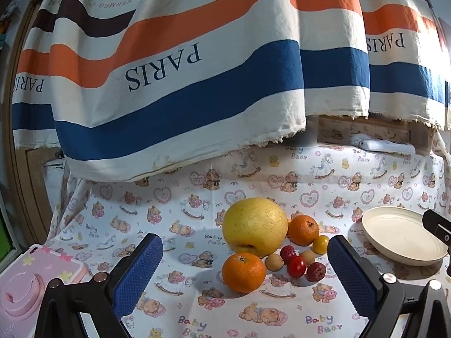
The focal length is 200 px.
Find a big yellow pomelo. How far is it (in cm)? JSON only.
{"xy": [254, 226], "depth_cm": 22.7}
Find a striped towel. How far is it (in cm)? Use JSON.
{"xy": [146, 70], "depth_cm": 23.3}
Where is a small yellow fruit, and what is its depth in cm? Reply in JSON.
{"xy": [319, 245], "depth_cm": 25.8}
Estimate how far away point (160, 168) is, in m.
0.25
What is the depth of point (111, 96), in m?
0.23
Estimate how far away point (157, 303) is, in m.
0.17
